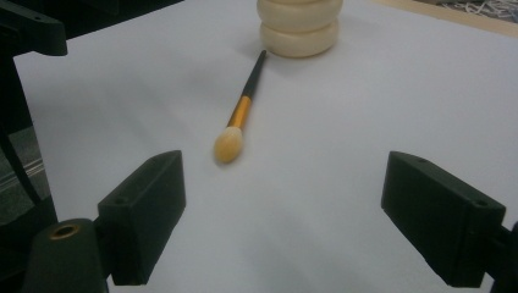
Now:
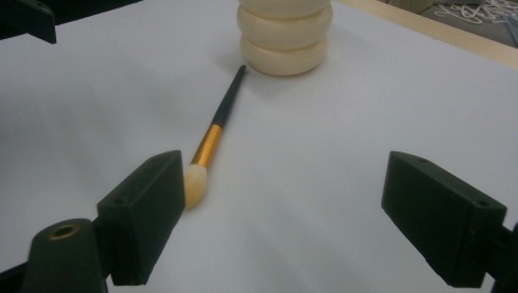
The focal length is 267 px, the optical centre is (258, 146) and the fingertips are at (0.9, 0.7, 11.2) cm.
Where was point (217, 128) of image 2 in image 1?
[247, 99]
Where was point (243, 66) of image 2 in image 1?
[264, 51]
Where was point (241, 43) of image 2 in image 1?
[261, 30]
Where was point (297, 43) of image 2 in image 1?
[312, 24]
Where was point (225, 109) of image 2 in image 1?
[252, 83]
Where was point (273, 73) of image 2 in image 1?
[290, 55]
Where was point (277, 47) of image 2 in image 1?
[295, 29]
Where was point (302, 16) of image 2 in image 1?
[315, 0]
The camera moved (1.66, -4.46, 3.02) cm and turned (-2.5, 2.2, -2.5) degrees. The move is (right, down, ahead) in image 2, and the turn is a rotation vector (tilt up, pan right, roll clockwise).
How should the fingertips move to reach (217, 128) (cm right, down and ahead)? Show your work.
Match in image 1: (247, 99)
Lens distortion: small
With the camera's turn undone = (247, 99) rotated by (2.5, -2.2, 2.5) degrees = (239, 86)
Parallax in y = 86 − 128 = -42 px
Pixels from centre = 86 − 146 = -60 px
Depth = (focal length × move down − pixels from centre × move ahead) ÷ parallax = (267 × (-4.46) − (-60) × 3.02) ÷ (-42) = (-1190.82 − (-181.2)) ÷ (-42) = -1009.62 ÷ (-42) = 24.0 cm
Right of the camera = (x − centre x) × depth ÷ focal length = (217 − 258) × 24.0 ÷ 267 = -3.7 cm
Down from the camera = (y − centre y) × depth ÷ focal length = (128 − 146) × 24.0 ÷ 267 = -1.6 cm
From the fingertips = (right, down, depth) − fingertips = (-3.7, -1.6, 24.0) − (0.9, 0.7, 11.2) = (-4.6, -2.3, 12.8) cm
Between the fingers? no
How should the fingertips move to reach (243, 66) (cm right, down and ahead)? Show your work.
Match in image 1: (264, 51)
Lens distortion: small
With the camera's turn undone = (264, 51) rotated by (2.5, -2.2, 2.5) degrees = (258, 38)
Parallax in y = 38 − 66 = -28 px
Pixels from centre = 38 − 146 = -108 px
Depth = (focal length × move down − pixels from centre × move ahead) ÷ parallax = (267 × (-4.46) − (-108) × 3.02) ÷ (-28) = (-1190.82 − (-326.16)) ÷ (-28) = -864.66 ÷ (-28) = 30.9 cm
Right of the camera = (x − centre x) × depth ÷ focal length = (243 − 258) × 30.9 ÷ 267 = -1.7 cm
Down from the camera = (y − centre y) × depth ÷ focal length = (66 − 146) × 30.9 ÷ 267 = -9.3 cm
From the fingertips = (right, down, depth) − fingertips = (-1.7, -9.3, 30.9) − (0.9, 0.7, 11.2) = (-2.6, -10.0, 19.7) cm
Between the fingers? no
